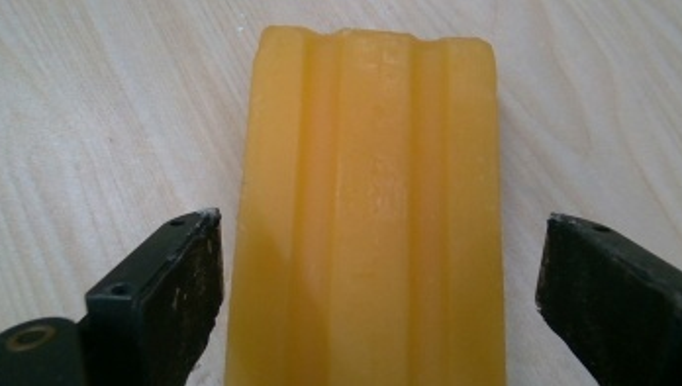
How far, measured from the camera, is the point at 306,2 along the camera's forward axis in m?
0.160

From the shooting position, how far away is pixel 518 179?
151 mm

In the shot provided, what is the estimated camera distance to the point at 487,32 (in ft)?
0.530

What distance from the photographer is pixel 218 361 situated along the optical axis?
0.133 meters

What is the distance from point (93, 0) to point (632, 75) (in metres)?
0.203

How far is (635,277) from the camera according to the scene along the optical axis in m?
0.068

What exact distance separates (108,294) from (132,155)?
9.6cm

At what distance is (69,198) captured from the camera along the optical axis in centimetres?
14.1

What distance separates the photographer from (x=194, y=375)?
0.132 metres

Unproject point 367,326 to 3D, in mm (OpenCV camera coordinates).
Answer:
(7, 34, 109)

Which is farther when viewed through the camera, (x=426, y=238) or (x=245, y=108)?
(x=245, y=108)

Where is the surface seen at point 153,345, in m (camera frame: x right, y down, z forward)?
(-0.029, 0.024, 0.066)

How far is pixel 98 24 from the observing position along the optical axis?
0.155m

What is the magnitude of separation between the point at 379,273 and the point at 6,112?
140mm

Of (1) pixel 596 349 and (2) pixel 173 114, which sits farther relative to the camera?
(2) pixel 173 114

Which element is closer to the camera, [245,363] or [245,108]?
[245,363]

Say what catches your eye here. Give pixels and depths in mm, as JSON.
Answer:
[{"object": "table", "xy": [71, 95], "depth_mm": 149}]

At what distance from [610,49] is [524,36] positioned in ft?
0.110
